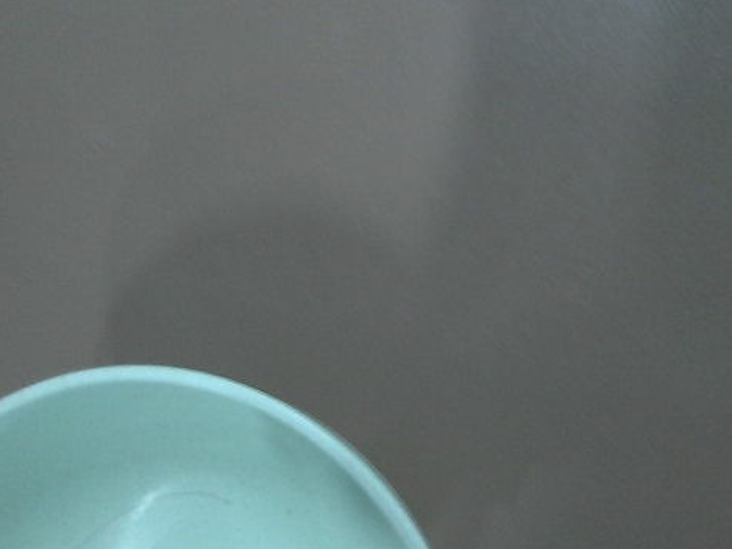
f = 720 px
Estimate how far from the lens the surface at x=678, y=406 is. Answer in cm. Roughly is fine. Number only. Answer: 20
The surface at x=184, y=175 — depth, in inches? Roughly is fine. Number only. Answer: 9
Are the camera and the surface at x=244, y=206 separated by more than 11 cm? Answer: yes
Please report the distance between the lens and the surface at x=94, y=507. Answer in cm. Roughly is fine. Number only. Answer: 19
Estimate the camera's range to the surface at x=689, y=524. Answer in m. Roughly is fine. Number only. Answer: 0.19
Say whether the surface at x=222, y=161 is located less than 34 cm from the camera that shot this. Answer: yes
